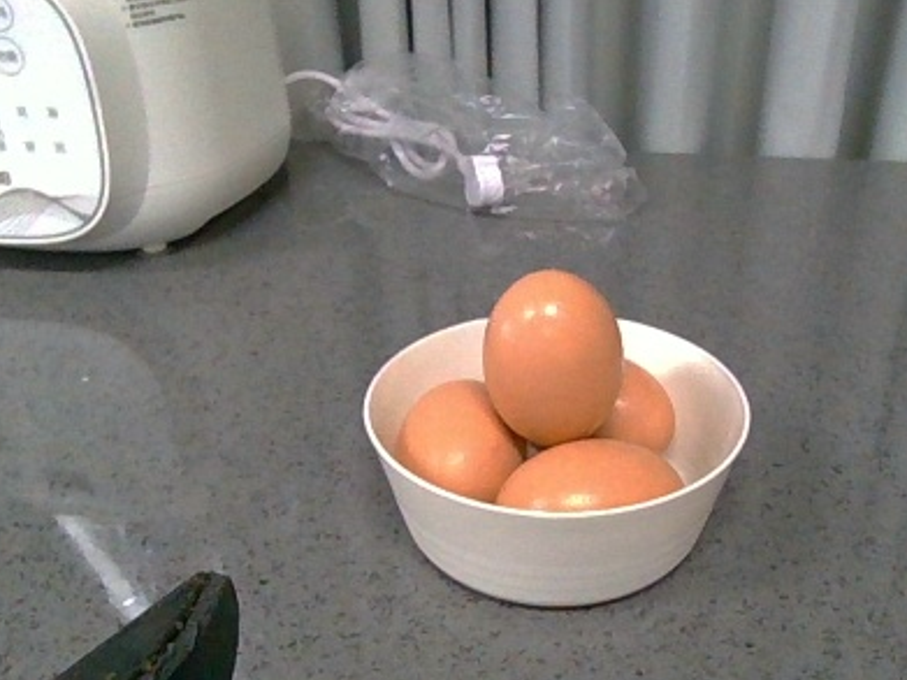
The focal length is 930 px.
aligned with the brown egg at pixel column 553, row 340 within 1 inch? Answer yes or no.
no
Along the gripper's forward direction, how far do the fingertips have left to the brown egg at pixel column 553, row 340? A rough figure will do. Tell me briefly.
Something like 6 inches.
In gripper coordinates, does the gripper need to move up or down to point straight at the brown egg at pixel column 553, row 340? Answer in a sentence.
The gripper should go down.
